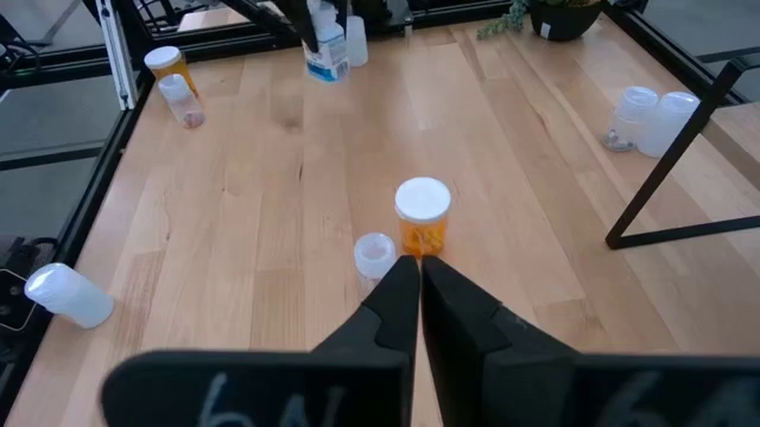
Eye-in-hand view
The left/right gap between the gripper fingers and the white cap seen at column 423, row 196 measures 1.0 inches to the right.
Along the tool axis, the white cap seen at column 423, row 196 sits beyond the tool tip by 8.0 inches.
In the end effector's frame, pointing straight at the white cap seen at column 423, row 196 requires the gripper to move down.
